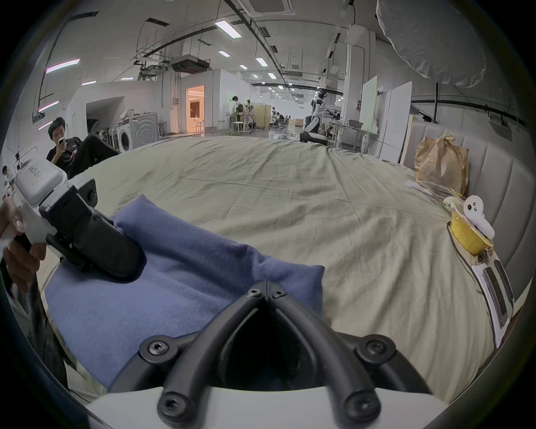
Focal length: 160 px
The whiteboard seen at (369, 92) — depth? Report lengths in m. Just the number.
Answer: 2.598
